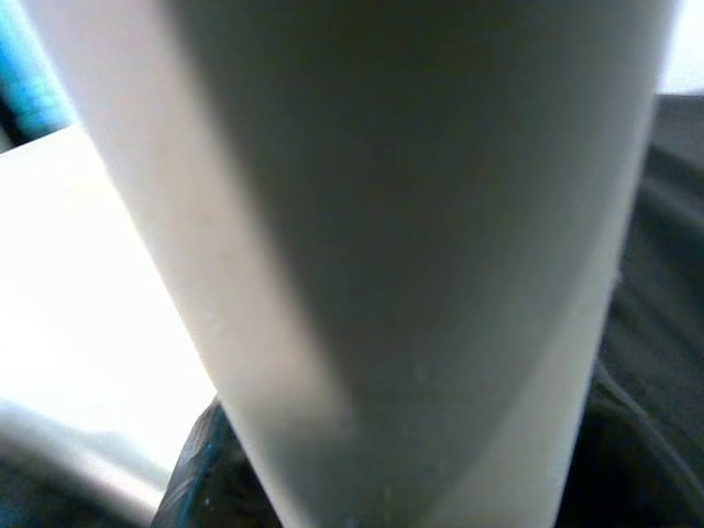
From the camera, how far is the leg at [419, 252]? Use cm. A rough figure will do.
5 centimetres
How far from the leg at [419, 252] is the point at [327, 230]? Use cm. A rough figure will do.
1 centimetre
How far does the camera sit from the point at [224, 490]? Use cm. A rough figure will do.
6 centimetres
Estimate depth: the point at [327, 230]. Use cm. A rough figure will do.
5 centimetres
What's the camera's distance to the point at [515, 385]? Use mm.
62 millimetres
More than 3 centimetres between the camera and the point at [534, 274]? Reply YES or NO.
YES
